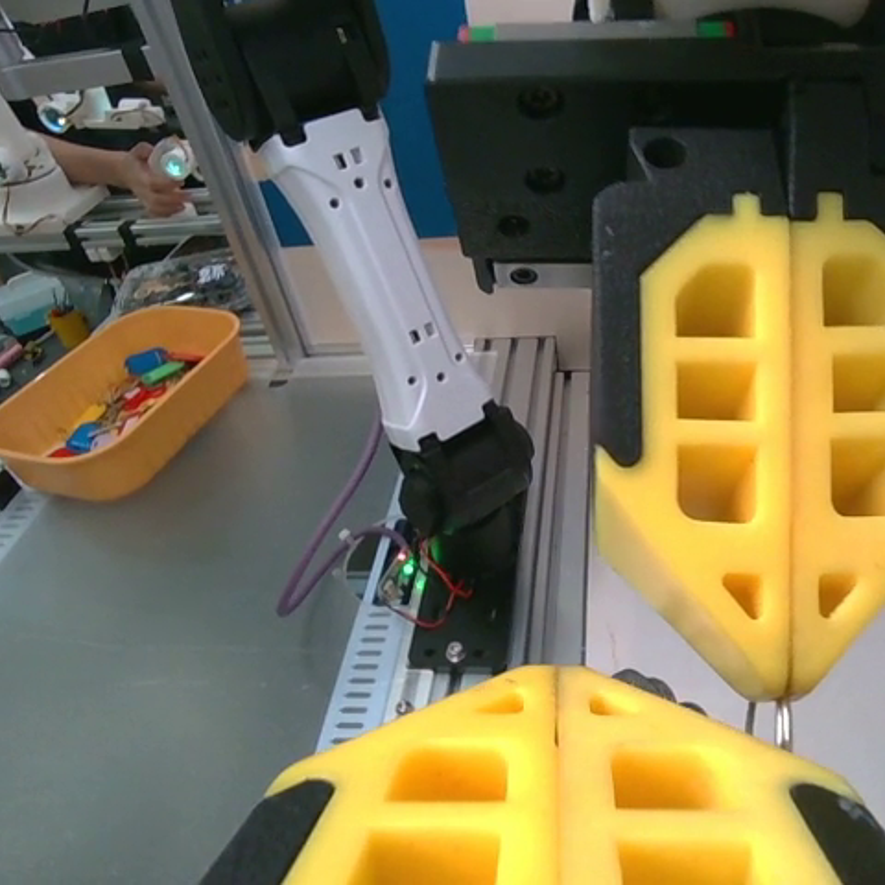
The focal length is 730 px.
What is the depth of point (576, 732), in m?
0.073
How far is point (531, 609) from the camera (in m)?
0.539
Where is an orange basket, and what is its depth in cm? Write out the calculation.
Pixel: (34, 423)
Endpoints: (23, 482), (237, 319)
Apparent size = √((237 − 23)² + (482 − 319)²) = 269 px
Actual size ≈ 25.1 cm
Distance from the camera = focal length × actual size / apparent size = 730 × 25.1 / 269 = 68.1 cm
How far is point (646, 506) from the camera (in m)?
0.094
